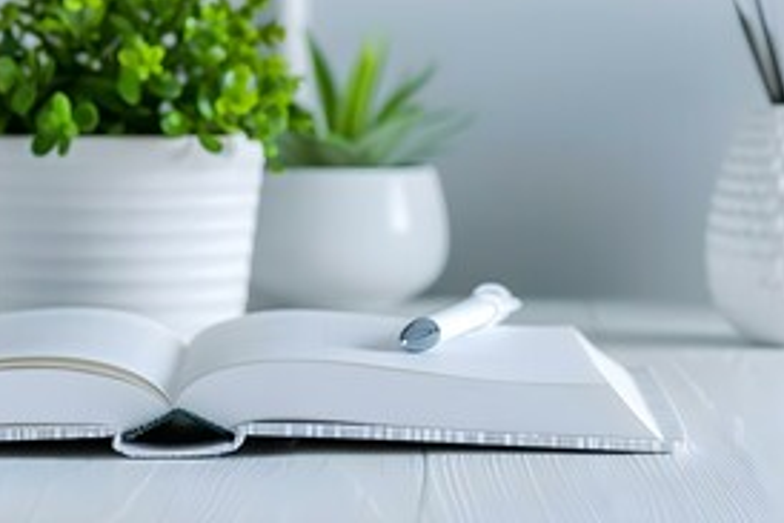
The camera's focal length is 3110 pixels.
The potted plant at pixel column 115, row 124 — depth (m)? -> 1.250 m
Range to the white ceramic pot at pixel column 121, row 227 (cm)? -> 123.7 cm
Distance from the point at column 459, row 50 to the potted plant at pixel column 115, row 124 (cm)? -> 28.4 cm
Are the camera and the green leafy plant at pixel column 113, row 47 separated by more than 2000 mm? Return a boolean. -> False
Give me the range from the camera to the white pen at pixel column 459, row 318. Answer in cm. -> 109.1 cm
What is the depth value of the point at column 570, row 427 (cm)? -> 102.8 cm
